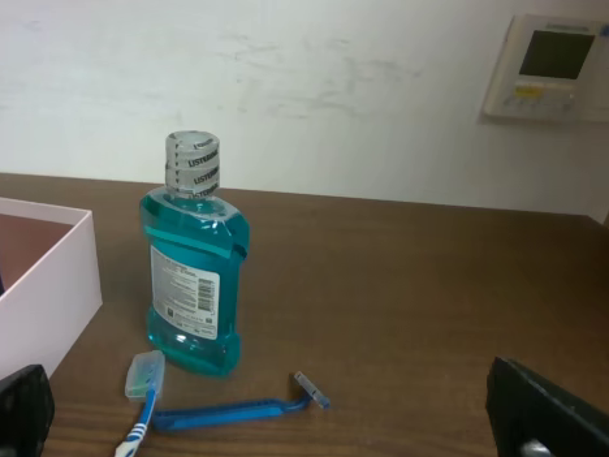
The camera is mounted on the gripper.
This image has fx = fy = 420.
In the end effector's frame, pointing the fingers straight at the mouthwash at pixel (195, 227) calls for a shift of 3.6 centimetres left and 3.1 centimetres down.
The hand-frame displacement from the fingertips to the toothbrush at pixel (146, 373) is 7.8 centimetres left, 14.5 centimetres down and 16.0 centimetres forward.
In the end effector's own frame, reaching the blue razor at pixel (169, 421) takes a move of 5.5 centimetres left, 15.1 centimetres down and 12.3 centimetres forward.
